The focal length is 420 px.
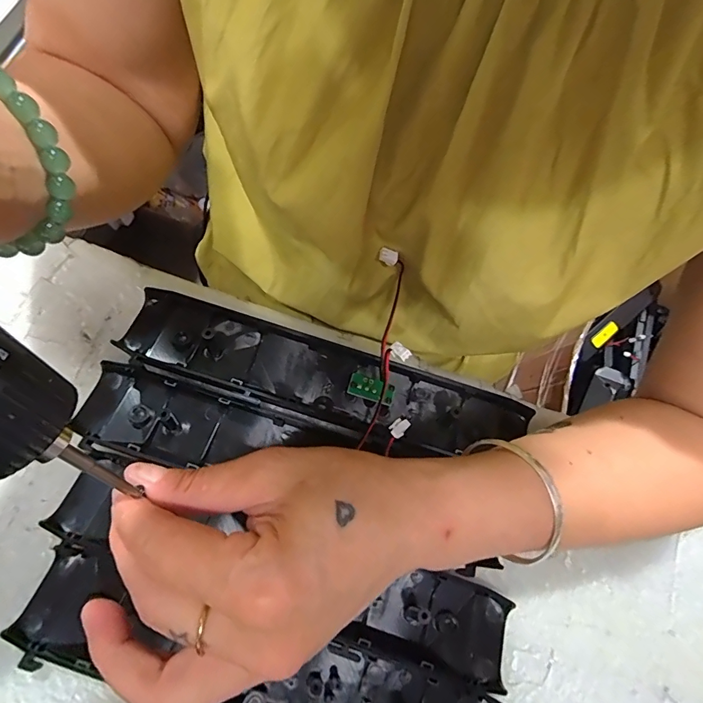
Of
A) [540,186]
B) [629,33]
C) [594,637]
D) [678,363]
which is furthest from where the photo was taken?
[594,637]

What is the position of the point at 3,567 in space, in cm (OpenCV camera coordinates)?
(-20.5, 12.8, 24.5)

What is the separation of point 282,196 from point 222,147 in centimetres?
12.7

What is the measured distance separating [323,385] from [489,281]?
135 mm

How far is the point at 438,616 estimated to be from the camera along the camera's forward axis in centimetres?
25.0

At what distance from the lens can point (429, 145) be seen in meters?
0.161

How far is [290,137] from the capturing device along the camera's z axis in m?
0.166

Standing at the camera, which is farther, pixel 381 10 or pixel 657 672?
pixel 657 672

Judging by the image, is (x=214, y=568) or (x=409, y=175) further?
(x=409, y=175)

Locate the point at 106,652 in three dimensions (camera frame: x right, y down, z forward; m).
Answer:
(-0.084, 0.103, 0.142)

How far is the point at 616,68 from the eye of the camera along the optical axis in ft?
0.416

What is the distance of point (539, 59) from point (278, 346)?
0.216 m

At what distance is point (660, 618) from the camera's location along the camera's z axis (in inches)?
10.82

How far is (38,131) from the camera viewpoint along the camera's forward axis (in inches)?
6.07

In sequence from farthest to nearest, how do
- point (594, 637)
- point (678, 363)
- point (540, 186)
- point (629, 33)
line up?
1. point (594, 637)
2. point (678, 363)
3. point (540, 186)
4. point (629, 33)

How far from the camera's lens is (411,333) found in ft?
0.973

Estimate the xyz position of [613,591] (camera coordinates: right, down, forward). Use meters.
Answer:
(0.173, 0.158, 0.274)

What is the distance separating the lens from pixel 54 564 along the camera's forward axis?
0.244 meters

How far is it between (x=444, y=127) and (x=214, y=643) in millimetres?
191

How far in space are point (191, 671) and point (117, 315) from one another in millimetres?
230

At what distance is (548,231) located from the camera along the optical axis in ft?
0.573

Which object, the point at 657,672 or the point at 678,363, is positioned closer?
the point at 678,363

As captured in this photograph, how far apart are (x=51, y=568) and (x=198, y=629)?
0.175 meters
